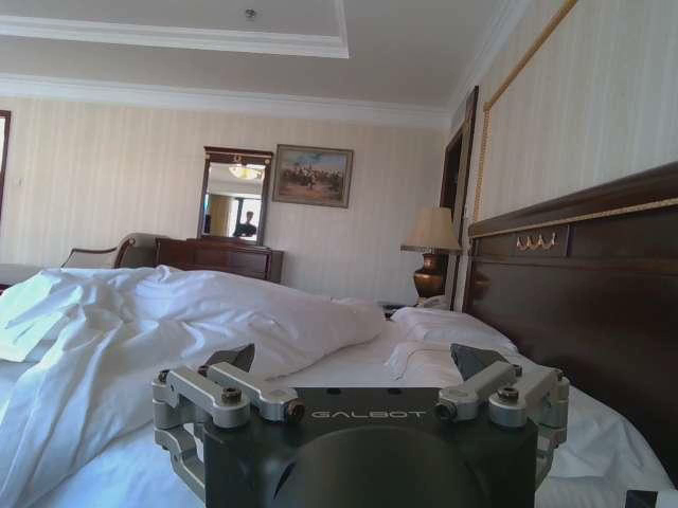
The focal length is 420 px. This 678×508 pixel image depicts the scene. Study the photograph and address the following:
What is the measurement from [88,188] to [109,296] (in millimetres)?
4326

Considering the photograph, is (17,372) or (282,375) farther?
(282,375)

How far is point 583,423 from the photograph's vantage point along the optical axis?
0.767 meters

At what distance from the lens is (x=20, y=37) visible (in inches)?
140.82

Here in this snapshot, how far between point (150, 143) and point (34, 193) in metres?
1.464

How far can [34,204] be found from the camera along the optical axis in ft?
15.079

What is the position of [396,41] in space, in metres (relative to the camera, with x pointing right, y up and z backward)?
(0.458, 1.556, -2.986)

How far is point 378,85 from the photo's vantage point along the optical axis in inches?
149.41

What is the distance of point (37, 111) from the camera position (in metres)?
4.587

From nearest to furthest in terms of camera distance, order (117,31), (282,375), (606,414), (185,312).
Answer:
(606,414) < (185,312) < (282,375) < (117,31)

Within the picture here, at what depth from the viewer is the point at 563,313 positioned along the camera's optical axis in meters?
1.257

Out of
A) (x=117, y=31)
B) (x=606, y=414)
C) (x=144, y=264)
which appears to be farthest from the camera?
(x=144, y=264)

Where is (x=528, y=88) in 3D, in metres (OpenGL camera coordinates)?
(0.908, 0.785, -1.919)

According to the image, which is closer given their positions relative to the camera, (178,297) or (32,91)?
(178,297)

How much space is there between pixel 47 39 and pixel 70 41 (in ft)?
0.657

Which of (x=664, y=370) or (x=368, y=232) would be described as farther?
(x=368, y=232)

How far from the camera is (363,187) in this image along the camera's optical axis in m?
4.272

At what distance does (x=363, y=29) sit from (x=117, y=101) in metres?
3.059

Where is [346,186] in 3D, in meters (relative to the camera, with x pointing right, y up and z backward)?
(0.138, 0.717, -4.280)

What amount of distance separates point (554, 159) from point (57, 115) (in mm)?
5075

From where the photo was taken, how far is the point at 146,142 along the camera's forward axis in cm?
448.1

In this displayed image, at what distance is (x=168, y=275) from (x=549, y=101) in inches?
61.77

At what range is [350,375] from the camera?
122.9cm
